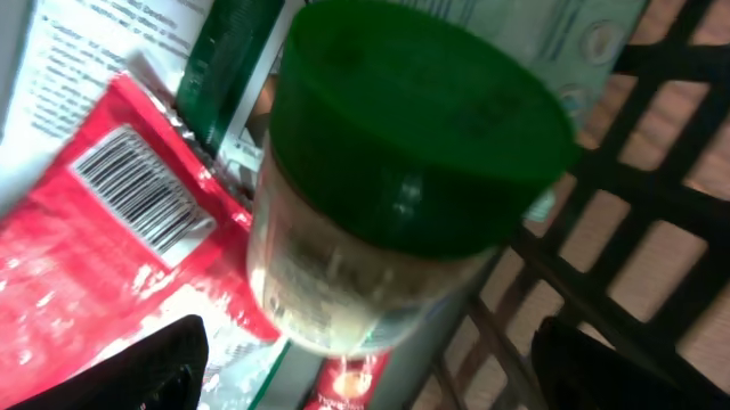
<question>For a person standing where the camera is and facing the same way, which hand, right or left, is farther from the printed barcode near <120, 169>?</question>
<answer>Right</answer>
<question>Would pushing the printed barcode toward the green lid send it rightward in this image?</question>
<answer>Yes</answer>
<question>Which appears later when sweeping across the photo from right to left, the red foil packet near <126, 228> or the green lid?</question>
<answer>The red foil packet</answer>
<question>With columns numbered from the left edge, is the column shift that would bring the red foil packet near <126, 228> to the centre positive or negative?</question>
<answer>Positive</answer>
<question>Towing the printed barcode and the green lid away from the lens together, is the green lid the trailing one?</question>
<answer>Yes</answer>
